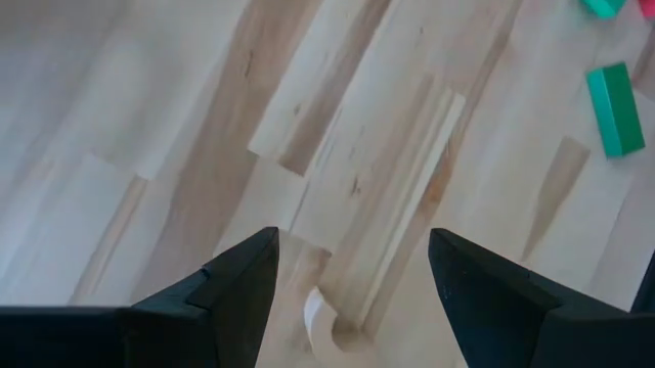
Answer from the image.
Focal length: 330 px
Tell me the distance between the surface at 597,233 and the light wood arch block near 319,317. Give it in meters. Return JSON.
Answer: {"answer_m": 0.256}
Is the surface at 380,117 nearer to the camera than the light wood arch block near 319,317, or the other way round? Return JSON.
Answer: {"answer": "light wood arch block near 319,317"}
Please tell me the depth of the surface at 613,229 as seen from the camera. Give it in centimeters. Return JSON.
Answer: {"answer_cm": 29.1}
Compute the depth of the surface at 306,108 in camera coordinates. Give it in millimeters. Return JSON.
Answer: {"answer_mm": 238}
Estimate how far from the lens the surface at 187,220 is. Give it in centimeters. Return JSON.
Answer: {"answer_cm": 22.4}
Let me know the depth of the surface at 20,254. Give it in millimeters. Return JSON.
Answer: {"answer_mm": 205}
